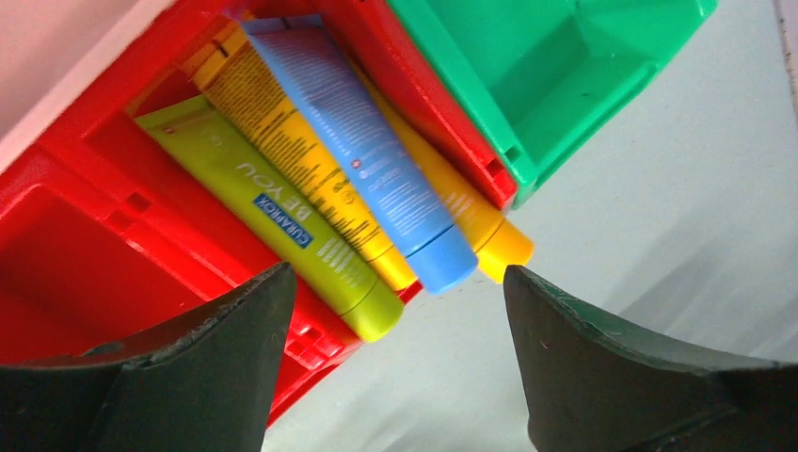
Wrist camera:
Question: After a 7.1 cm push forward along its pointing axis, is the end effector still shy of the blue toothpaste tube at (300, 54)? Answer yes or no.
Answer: yes

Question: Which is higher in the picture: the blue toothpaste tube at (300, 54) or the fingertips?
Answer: the blue toothpaste tube at (300, 54)

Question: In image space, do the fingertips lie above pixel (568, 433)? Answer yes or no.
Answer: yes

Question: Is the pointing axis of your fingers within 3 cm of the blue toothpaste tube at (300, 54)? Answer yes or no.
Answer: no

